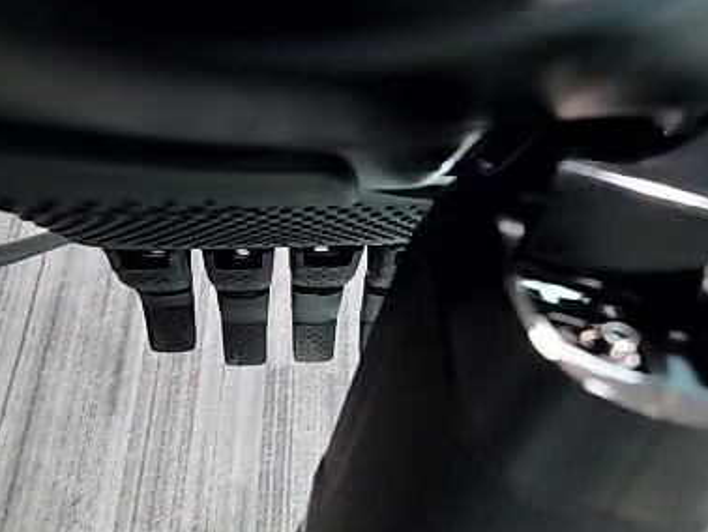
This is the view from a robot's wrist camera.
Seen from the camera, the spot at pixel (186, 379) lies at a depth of 0.605 meters.
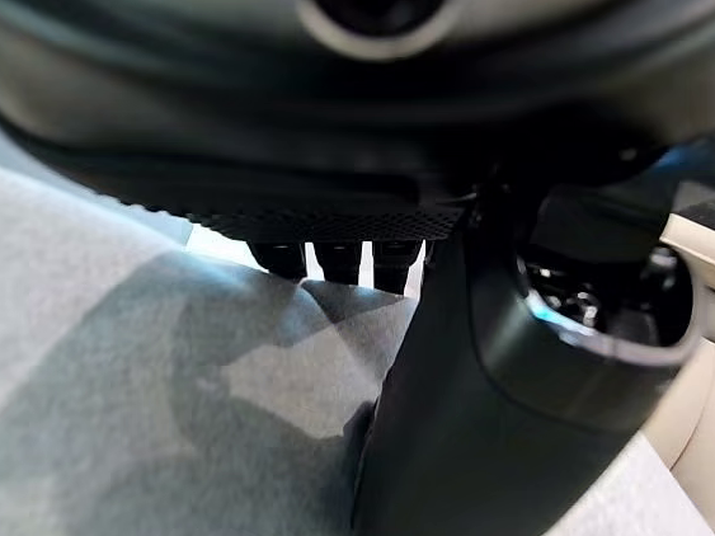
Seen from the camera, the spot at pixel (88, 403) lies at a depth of 0.111 meters.
